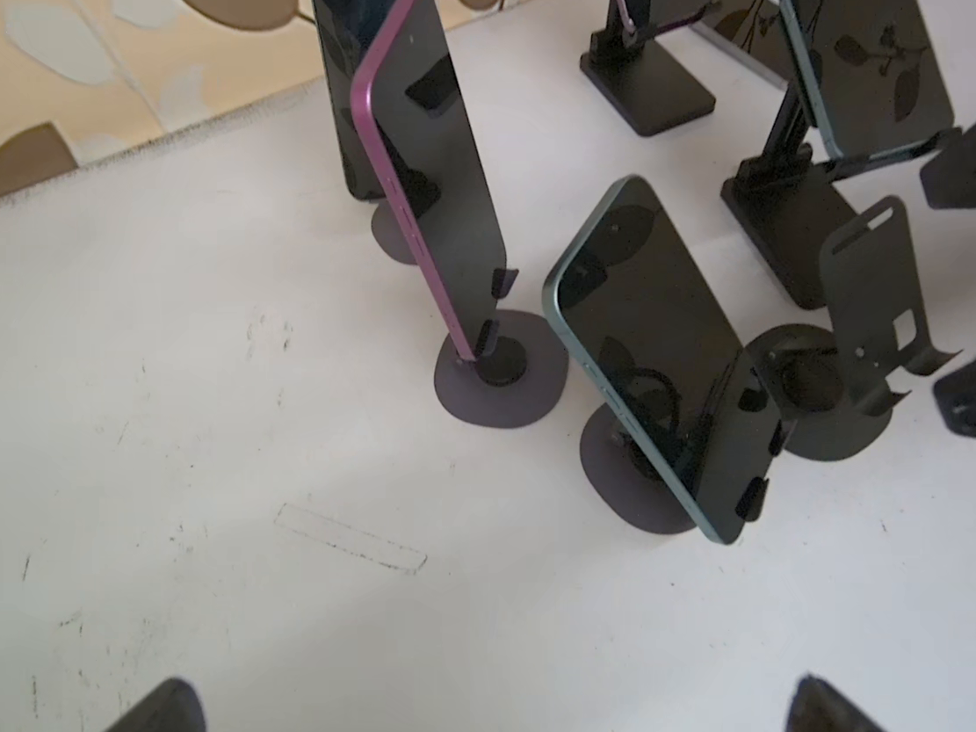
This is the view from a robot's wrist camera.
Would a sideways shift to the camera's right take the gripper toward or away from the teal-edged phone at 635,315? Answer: Toward.
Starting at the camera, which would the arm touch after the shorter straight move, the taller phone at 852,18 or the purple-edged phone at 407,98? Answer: The purple-edged phone.
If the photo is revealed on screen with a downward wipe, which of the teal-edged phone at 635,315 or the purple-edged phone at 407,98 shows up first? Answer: The purple-edged phone.
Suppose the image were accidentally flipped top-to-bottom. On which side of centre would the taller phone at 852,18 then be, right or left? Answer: Right.
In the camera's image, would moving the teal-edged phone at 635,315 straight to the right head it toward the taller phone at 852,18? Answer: Yes.
